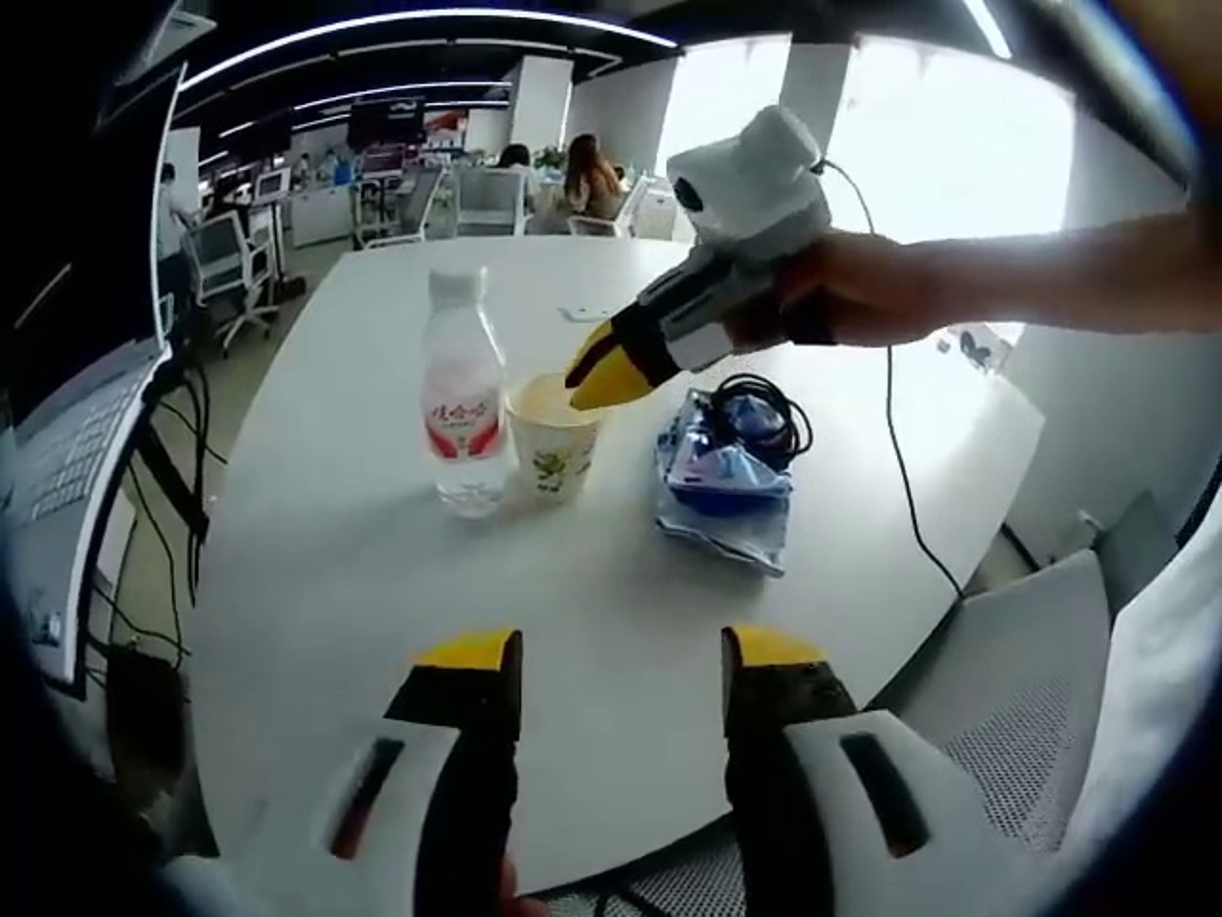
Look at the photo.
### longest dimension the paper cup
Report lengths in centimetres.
9.1

